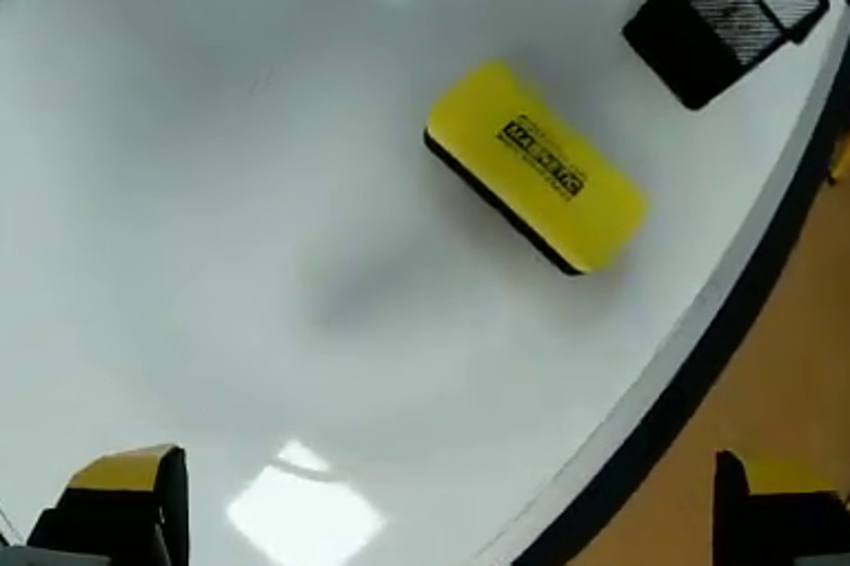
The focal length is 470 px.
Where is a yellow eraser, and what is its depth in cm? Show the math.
Location: (524, 160)
Edges: (450, 90), (620, 247)
Size in pixels = √((620 − 450)² + (247 − 90)²) = 231 px
True size ≈ 10.8 cm
Depth = focal length × true size ÷ size in pixels = 470 × 10.8 ÷ 231 = 22.0 cm
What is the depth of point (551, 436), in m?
0.217
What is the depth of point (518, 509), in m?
0.209
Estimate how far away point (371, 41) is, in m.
0.240
